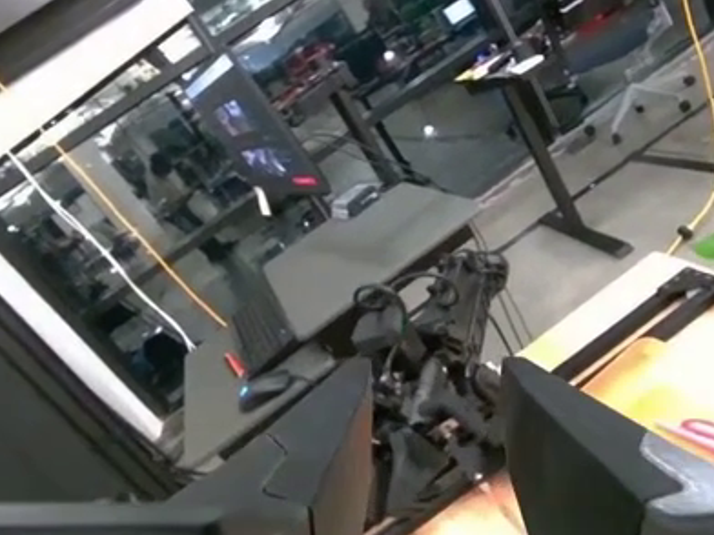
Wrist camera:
Say whether the surface at (421,111) is located less than 8 m from the camera that shot this.
Answer:
yes
What's the depth of the surface at (474,454) in this frame?
Answer:
approximately 0.79 m
Judge whether the surface at (55,128) lies more than 2 m away from the camera.
Answer:
yes
Checking: how far is the surface at (39,452) from my camera right now?
Answer:
approximately 2.89 m
Need depth of the surface at (10,155) from the camera.
Answer:
approximately 3.40 m
The surface at (561,457) is it farther from camera than the surface at (290,55)?
Answer:
no
